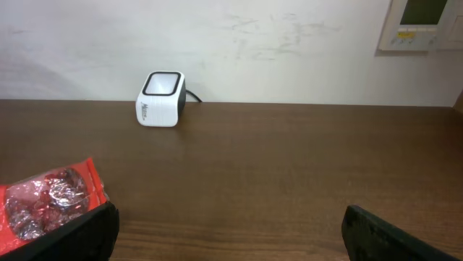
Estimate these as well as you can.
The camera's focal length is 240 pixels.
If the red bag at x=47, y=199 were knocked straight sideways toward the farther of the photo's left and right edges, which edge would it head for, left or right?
right
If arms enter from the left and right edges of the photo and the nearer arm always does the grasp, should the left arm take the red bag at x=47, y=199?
yes
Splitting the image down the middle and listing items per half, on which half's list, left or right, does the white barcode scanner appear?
left
